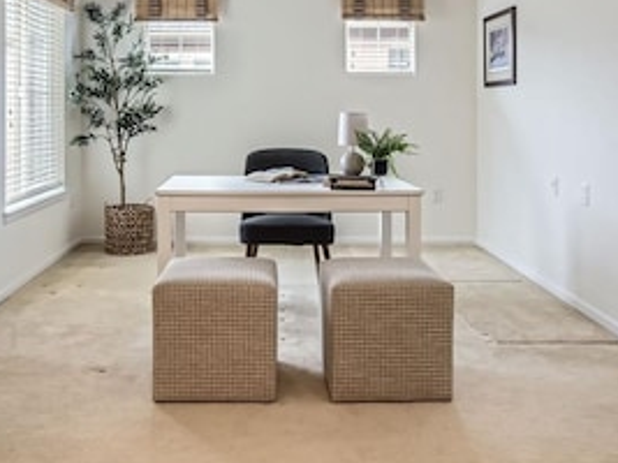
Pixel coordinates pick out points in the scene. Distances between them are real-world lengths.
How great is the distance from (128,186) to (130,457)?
3894 millimetres

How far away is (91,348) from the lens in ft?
11.4

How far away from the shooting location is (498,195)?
5773mm

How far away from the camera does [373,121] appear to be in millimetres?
6245

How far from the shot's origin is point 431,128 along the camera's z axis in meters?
6.21

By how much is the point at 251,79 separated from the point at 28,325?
2.97 m

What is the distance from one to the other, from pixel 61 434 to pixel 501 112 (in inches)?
164

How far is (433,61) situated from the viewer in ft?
20.1

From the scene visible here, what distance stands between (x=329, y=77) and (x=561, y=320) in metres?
2.89

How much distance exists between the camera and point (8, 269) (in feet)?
14.4

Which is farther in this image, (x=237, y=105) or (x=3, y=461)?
(x=237, y=105)

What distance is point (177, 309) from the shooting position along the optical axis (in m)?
2.81

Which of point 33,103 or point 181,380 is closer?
point 181,380

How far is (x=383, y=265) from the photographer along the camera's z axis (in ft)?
10.2

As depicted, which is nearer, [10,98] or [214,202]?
[214,202]

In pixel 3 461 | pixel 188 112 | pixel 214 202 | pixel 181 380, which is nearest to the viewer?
pixel 3 461

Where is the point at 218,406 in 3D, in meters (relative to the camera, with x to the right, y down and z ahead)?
(-0.35, 0.64, 2.85)

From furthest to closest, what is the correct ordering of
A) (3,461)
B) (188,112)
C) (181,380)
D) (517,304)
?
(188,112) → (517,304) → (181,380) → (3,461)

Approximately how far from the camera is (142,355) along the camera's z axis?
11.1 feet

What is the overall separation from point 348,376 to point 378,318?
0.24 meters

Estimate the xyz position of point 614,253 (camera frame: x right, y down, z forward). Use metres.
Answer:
(1.54, 0.09, 3.86)

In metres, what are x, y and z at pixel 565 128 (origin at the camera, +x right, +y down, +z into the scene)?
(1.53, -0.63, 4.43)

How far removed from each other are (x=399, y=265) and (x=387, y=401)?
21.4 inches
